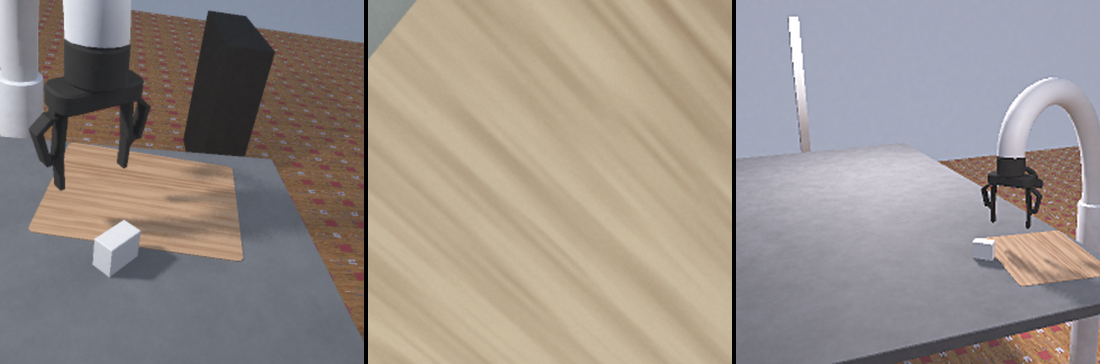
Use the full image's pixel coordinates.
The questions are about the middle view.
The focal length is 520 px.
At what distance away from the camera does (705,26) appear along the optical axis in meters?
0.134

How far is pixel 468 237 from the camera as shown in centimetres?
15.1

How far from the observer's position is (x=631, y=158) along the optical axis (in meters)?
0.142

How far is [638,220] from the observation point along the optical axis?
146mm

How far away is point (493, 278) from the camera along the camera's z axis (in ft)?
0.501
